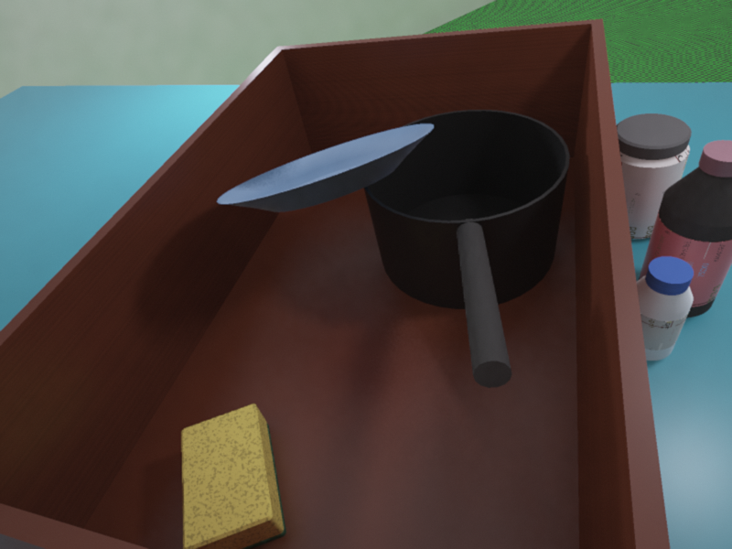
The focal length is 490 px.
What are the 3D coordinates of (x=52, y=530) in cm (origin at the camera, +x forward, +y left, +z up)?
(22.9, 14.6, -12.0)

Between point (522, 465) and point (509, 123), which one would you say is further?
point (509, 123)

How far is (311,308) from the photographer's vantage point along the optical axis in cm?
53.5

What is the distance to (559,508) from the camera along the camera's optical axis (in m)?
0.351

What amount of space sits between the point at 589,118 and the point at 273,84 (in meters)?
0.386

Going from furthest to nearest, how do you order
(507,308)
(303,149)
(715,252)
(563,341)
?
(303,149) → (507,308) → (563,341) → (715,252)

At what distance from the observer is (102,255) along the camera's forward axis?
40.2 cm

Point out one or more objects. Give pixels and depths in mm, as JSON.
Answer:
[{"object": "jar", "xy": [651, 165], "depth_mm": 460}, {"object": "pot", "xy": [463, 187], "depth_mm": 618}, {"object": "plate", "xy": [328, 167], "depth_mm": 525}, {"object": "bottle", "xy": [664, 304], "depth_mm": 379}]

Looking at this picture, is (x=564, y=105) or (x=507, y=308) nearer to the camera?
(x=507, y=308)

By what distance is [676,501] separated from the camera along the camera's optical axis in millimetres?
343

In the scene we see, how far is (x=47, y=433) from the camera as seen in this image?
366 millimetres

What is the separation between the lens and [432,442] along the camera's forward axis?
40.2 centimetres

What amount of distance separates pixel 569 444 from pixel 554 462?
0.78 inches

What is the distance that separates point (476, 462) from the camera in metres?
0.384

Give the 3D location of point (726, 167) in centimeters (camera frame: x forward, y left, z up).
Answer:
(35.8, -26.3, 7.8)

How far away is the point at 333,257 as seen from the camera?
0.589m

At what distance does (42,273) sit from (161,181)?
1.144 ft

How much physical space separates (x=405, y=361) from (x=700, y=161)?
0.950 feet
